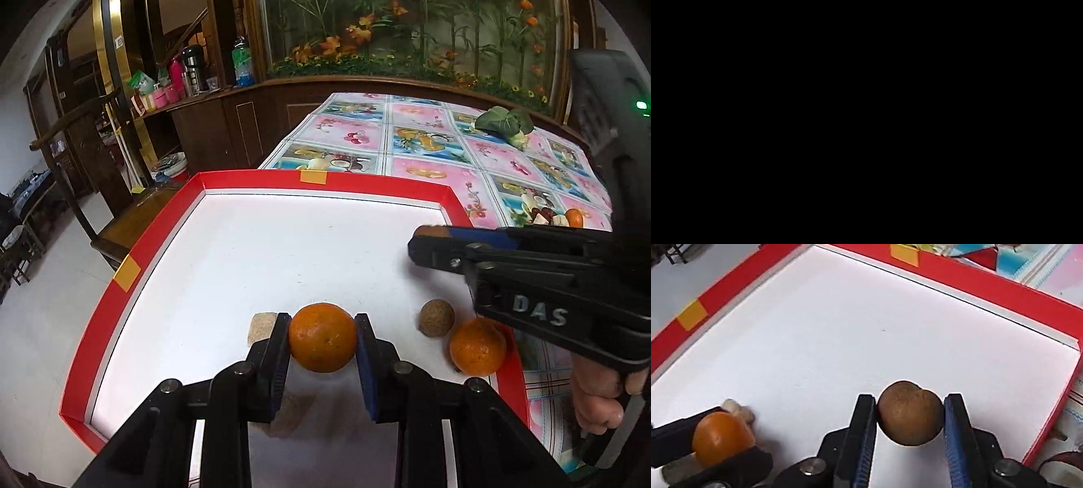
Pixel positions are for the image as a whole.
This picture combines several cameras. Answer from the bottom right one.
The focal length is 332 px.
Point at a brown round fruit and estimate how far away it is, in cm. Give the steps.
Position in the image: (910, 412)
Endpoints: (896, 442), (922, 388)
Size in the image = √((922 − 896)² + (442 − 388)²) = 60 px
True size ≈ 2.2 cm
Depth = focal length × true size ÷ size in the image = 332 × 2.2 ÷ 60 = 12.2 cm
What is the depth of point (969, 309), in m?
0.199
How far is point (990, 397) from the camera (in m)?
0.155
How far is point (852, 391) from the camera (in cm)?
17.3
